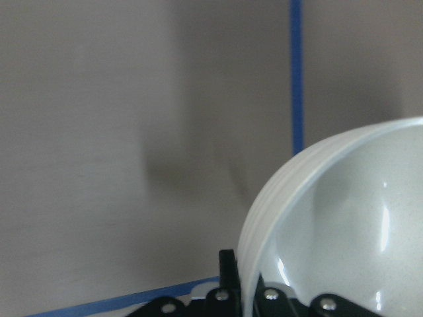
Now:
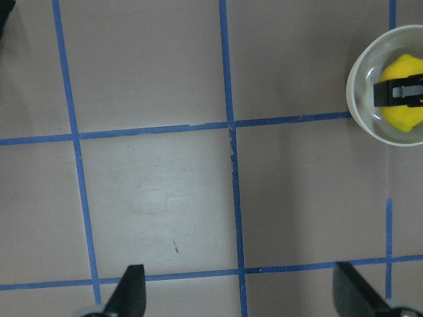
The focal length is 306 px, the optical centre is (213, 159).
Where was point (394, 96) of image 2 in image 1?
moved
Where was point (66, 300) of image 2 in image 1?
out of view
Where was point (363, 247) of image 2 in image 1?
out of view
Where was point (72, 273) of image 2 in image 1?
out of view
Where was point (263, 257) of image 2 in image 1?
out of view
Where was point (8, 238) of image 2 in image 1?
out of view
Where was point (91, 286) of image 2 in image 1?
out of view
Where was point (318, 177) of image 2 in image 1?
out of view
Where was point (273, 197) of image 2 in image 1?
out of view
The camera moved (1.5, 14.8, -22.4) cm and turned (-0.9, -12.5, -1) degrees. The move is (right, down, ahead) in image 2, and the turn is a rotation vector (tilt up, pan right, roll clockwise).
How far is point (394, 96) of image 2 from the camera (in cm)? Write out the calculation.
Same point in image 1: it moved, so can't triangulate
Estimated depth ≈ 35.9 cm
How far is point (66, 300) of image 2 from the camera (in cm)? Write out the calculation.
Same point in image 1: out of view, so can't triangulate
Estimated depth ≈ 51.1 cm
